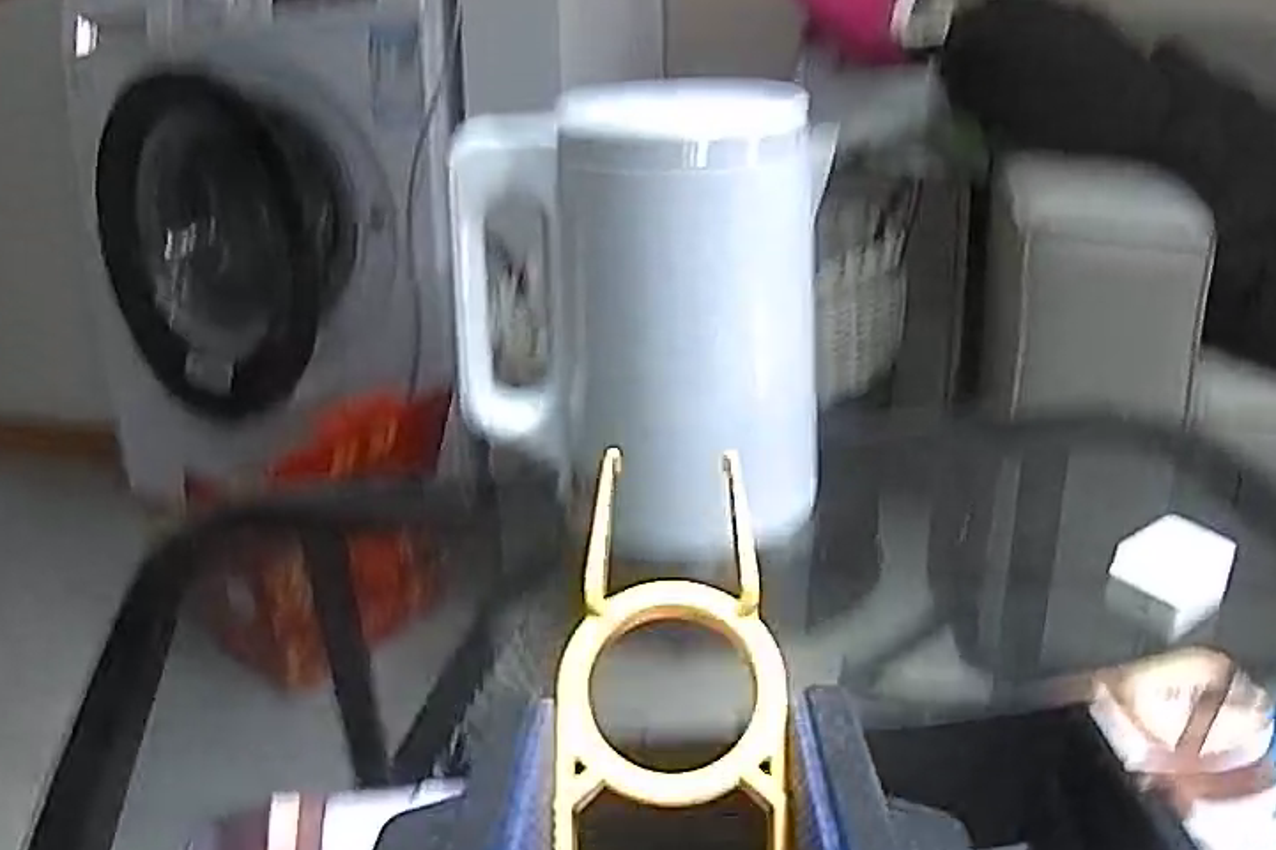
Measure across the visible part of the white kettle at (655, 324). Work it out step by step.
Real span ≈ 18.4 cm
Edge pixels: (457, 324), (814, 324)
Apparent span = 814 - 457 = 357 px
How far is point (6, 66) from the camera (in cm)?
142.3
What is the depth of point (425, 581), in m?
0.542
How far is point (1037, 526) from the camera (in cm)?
57.6
